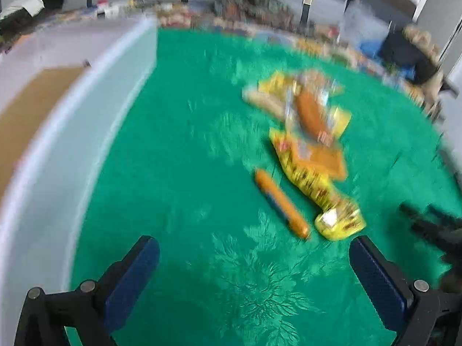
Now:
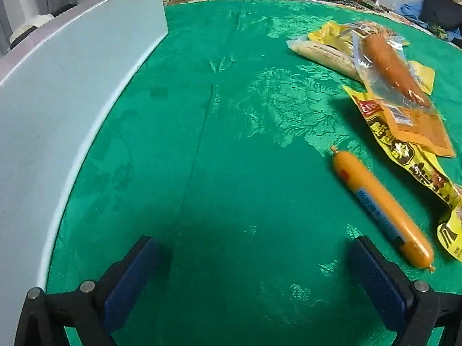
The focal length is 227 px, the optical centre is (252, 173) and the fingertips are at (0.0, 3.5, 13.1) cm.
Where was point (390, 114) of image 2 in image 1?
[296, 149]
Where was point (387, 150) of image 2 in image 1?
[288, 172]
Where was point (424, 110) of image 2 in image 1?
[326, 147]
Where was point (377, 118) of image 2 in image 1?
[287, 151]
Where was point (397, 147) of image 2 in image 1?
[295, 170]
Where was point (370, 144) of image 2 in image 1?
[280, 167]
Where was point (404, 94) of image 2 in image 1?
[313, 137]
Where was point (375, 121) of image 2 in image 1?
[285, 153]
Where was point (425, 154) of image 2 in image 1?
[318, 176]
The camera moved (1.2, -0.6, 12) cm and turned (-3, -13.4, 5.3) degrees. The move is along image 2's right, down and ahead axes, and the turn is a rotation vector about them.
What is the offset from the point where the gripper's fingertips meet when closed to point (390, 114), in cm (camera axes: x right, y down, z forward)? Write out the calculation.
Match in image 1: (296, 149)
Lens distortion: too large to triangulate
Depth by eye ≈ 14.8 cm
Right of the camera ≈ 10.7 cm
Down from the camera ≈ -4.6 cm
From the fingertips = (right, down, depth) - fingertips = (10.7, -4.6, 14.8) - (0.0, 3.5, 13.1) = (10.7, -8.1, 1.7) cm
Between the fingers? no
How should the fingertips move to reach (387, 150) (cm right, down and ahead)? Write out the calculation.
Match in image 1: (288, 172)
Lens distortion: too large to triangulate
Depth by eye ≈ 13.7 cm
Right of the camera ≈ 9.4 cm
Down from the camera ≈ -1.6 cm
From the fingertips = (right, down, depth) - fingertips = (9.4, -1.6, 13.7) - (0.0, 3.5, 13.1) = (9.4, -5.1, 0.6) cm
Between the fingers? no
